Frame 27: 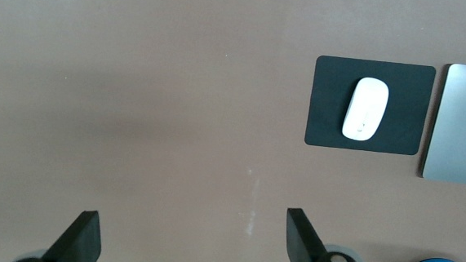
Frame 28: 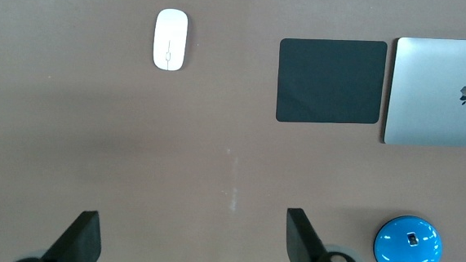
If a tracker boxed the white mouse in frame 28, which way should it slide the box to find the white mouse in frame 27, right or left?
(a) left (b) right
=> (b) right
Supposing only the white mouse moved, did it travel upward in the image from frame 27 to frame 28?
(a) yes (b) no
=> (a) yes
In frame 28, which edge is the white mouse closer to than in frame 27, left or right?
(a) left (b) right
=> (a) left
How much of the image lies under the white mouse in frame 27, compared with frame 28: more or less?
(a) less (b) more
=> (a) less
